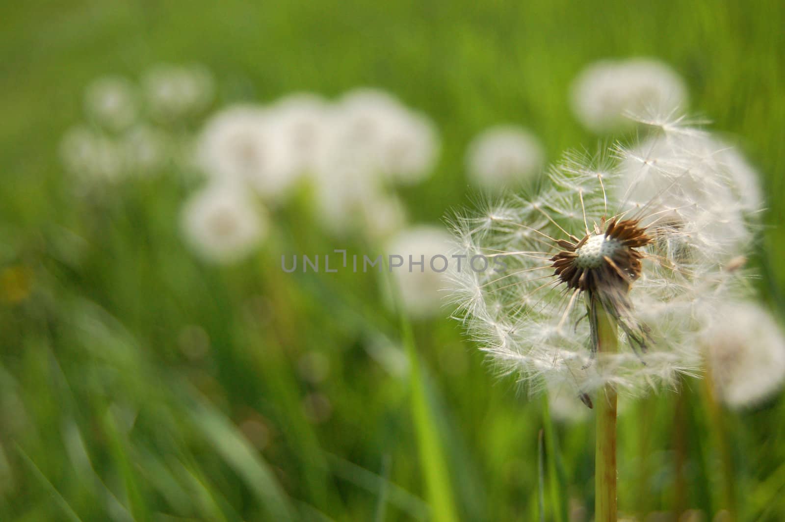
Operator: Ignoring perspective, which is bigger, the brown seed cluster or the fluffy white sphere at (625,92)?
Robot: The fluffy white sphere.
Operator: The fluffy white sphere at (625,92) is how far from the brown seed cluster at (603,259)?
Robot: 22.6 cm.
